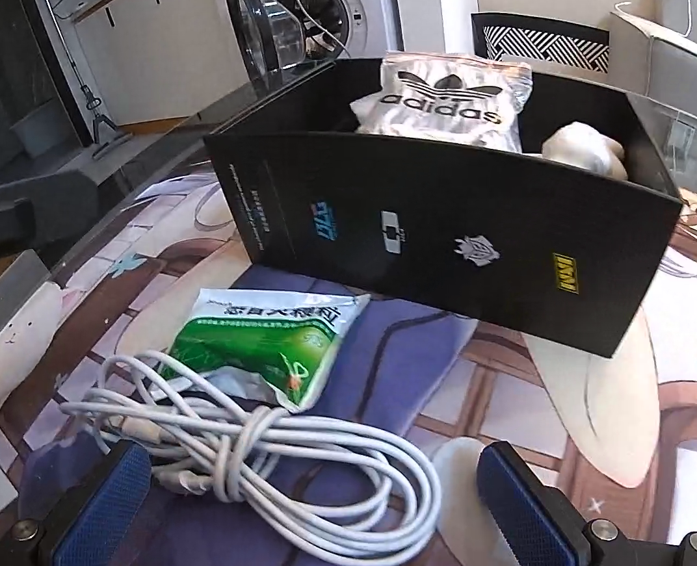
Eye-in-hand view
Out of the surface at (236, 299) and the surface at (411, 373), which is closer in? The surface at (411, 373)
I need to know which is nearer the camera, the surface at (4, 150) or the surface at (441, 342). The surface at (441, 342)
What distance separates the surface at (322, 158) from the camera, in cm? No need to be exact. 14 cm
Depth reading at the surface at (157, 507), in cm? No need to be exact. 11 cm
